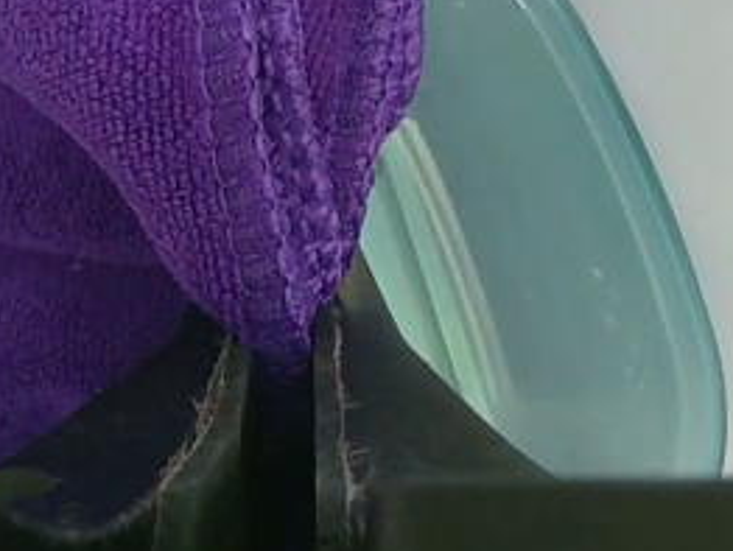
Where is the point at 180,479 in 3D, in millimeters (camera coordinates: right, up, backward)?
(-12, -13, -74)

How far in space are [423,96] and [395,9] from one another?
0.31m

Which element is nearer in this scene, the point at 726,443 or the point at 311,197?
the point at 311,197

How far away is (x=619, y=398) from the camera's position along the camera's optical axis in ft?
1.29

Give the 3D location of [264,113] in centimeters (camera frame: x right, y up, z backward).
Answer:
(-1.0, 1.6, -10.5)

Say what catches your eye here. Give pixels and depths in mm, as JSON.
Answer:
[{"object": "tray", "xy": [569, 250], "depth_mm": 405}]

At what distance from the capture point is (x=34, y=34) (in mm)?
108

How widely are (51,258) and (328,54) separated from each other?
44mm

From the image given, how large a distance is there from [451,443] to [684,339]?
0.32 m

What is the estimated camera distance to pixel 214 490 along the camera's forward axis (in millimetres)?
73

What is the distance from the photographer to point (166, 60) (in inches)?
4.02

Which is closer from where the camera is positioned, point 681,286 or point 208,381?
point 208,381

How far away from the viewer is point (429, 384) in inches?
3.84

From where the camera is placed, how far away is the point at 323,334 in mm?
109

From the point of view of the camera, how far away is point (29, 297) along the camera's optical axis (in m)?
0.14

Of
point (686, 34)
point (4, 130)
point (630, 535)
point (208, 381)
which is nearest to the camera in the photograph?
point (630, 535)

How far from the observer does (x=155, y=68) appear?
0.10m
